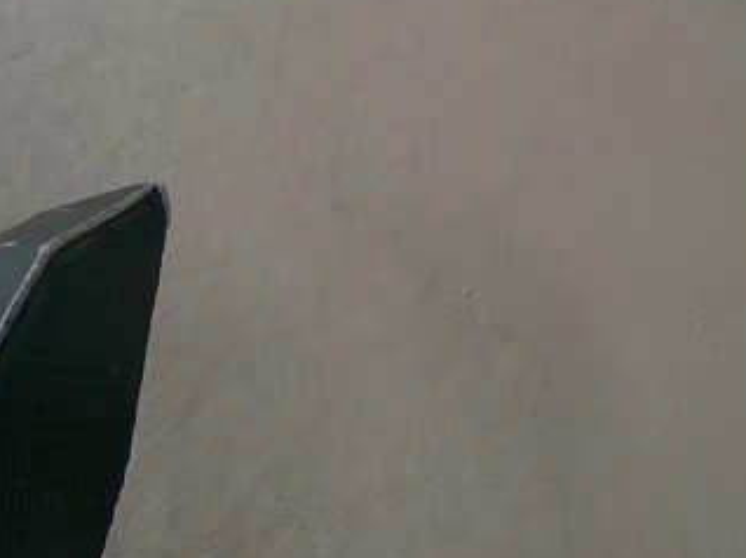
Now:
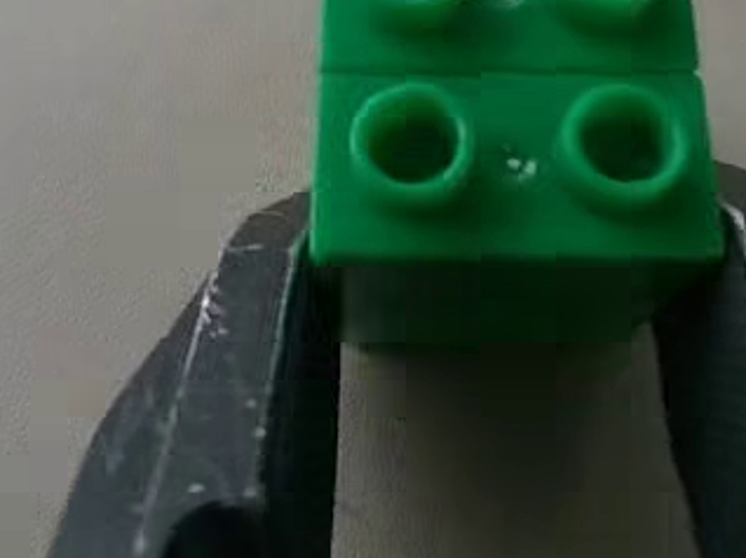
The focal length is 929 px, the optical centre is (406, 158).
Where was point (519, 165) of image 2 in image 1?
out of view
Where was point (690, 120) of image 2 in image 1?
out of view
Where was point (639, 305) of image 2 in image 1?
out of view
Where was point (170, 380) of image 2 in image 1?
on the gripper
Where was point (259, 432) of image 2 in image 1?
on the gripper
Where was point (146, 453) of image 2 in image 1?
on the gripper
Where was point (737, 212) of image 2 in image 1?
on the gripper
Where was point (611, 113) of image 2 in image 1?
out of view
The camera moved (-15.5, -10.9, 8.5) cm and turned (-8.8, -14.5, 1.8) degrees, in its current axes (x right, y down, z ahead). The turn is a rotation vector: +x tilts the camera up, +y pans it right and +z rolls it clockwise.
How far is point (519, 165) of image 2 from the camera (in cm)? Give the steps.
Same point in image 1: out of view, so can't triangulate
Depth ≈ 7.7 cm
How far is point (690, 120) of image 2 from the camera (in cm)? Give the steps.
Same point in image 1: out of view, so can't triangulate
Depth ≈ 7.9 cm
